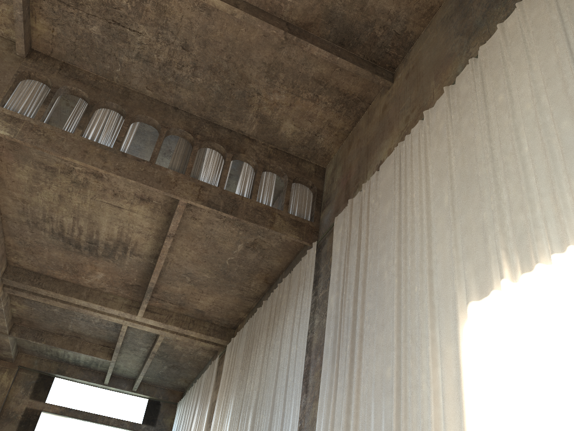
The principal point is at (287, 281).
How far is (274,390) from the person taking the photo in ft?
38.6

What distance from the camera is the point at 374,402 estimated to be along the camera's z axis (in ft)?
24.0

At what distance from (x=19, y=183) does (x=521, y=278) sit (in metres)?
12.4

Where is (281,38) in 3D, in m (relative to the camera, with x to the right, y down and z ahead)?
(-0.13, -5.21, 10.55)

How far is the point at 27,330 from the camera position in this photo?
2105 cm

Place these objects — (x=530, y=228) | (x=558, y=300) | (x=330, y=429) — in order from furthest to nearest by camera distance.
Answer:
1. (x=330, y=429)
2. (x=530, y=228)
3. (x=558, y=300)

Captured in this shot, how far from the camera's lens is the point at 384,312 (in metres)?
7.94

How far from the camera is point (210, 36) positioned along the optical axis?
1111 centimetres

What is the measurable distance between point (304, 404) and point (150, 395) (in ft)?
56.7

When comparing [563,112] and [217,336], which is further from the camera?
[217,336]

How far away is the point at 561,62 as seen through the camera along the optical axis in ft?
18.9

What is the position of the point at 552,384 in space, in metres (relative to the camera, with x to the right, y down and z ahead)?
(2.45, 0.94, 4.53)

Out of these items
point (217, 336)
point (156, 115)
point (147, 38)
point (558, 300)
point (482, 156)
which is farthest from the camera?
point (217, 336)

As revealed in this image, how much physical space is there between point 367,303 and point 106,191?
7805 millimetres

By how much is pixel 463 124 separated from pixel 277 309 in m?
7.58

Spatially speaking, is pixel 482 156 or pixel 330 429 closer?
pixel 482 156

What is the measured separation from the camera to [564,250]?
16.1ft

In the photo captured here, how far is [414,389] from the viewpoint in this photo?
653cm

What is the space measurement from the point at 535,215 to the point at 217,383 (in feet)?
50.2

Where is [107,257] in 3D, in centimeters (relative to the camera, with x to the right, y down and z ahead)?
(-563, -78, 1547)

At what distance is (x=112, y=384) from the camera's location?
2505 centimetres

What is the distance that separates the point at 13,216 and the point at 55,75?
4528 millimetres

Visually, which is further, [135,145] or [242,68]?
[135,145]
